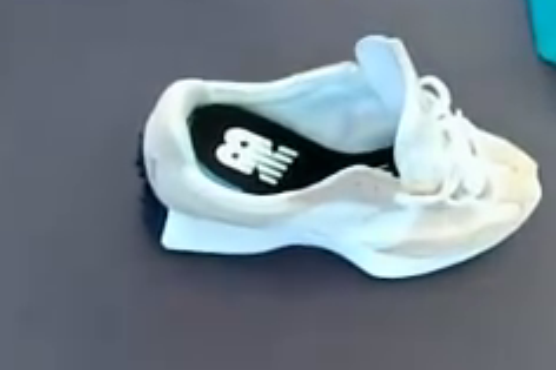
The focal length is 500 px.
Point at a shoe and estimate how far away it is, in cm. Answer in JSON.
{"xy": [338, 213], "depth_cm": 28.8}
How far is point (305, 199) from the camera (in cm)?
27.2
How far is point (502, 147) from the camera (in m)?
0.343
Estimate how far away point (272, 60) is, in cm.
40.5
